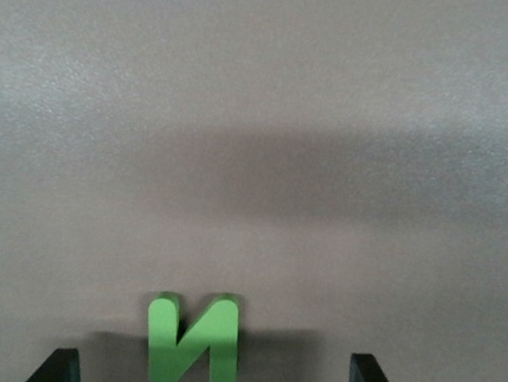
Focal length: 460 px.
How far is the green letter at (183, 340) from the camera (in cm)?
15.7
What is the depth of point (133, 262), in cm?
15.9
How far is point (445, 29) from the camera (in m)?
0.151
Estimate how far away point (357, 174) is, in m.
0.157
